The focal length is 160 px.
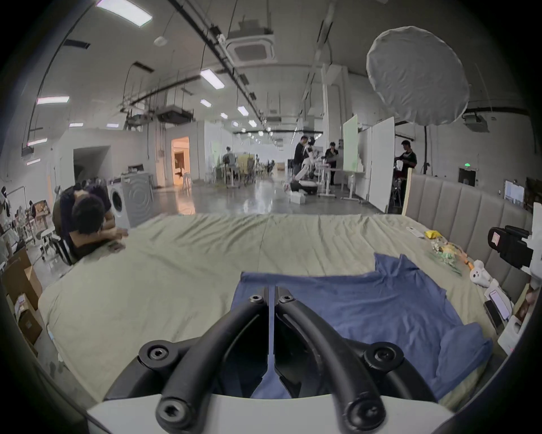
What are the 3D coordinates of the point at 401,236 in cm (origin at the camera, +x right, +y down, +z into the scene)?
(70.8, 10.1, 68.2)

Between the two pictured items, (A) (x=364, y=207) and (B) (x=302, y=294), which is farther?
(A) (x=364, y=207)

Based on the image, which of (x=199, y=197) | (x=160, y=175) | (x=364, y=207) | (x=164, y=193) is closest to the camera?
(x=364, y=207)

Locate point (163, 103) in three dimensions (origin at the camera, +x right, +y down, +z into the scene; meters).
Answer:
(-4.652, -4.921, 4.722)

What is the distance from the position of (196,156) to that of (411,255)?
7666mm

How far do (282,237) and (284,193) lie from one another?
12.002 ft

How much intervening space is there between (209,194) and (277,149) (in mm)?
4098

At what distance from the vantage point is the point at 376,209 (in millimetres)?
2868

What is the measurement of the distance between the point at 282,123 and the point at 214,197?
5.327 meters

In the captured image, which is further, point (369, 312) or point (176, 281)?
point (176, 281)

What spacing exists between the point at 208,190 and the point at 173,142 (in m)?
3.701

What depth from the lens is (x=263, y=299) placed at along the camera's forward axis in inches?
3.46

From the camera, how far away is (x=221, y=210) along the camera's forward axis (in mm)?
3061

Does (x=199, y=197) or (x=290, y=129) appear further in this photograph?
(x=290, y=129)

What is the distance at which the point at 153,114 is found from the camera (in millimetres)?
4703

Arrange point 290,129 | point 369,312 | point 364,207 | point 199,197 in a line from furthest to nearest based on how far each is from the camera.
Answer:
point 290,129 → point 199,197 → point 364,207 → point 369,312

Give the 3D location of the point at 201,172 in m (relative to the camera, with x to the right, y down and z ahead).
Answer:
(-3.094, -2.032, 6.584)

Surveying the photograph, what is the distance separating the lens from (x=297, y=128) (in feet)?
22.568

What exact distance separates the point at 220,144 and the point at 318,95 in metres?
4.966

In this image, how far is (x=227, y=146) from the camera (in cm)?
672.9

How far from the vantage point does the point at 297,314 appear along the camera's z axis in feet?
0.240

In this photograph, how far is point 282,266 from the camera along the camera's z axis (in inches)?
20.43

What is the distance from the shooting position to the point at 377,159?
266.2 centimetres
